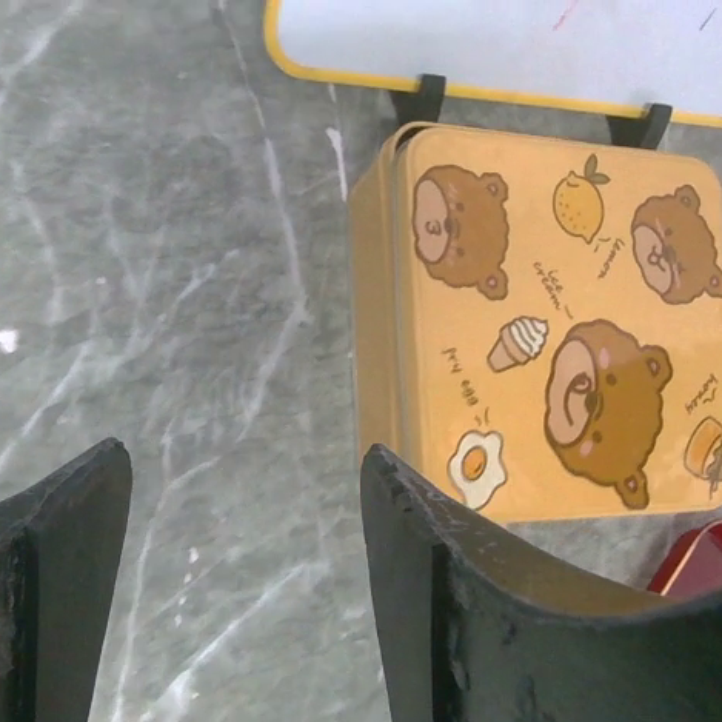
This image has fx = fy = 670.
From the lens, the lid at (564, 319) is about 315 millimeters away.
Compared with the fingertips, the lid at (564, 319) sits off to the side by 144 millimeters right.
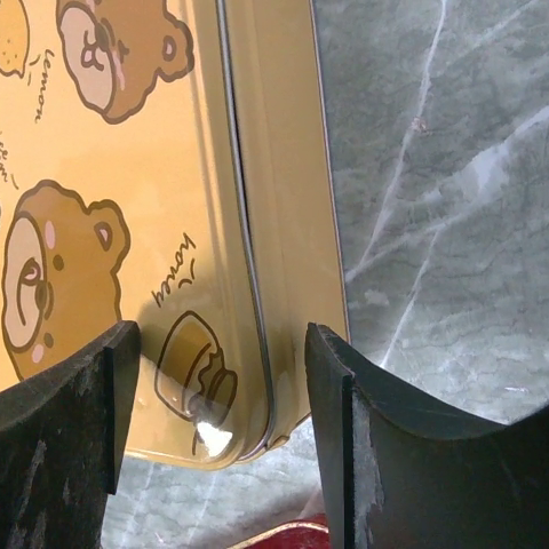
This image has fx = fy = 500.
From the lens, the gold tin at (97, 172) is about 154 millimeters away.
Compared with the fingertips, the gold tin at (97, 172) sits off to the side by 40 millimeters left.
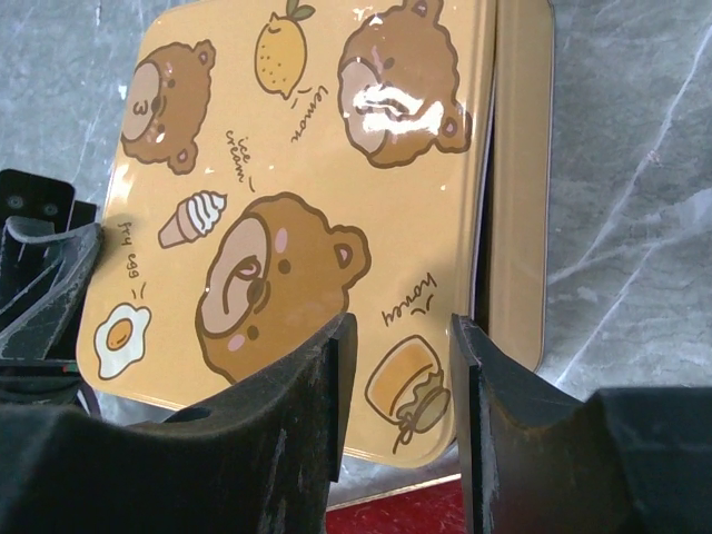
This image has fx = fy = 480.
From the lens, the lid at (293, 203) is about 184 millimeters away.
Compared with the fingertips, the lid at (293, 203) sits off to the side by 44 millimeters left.
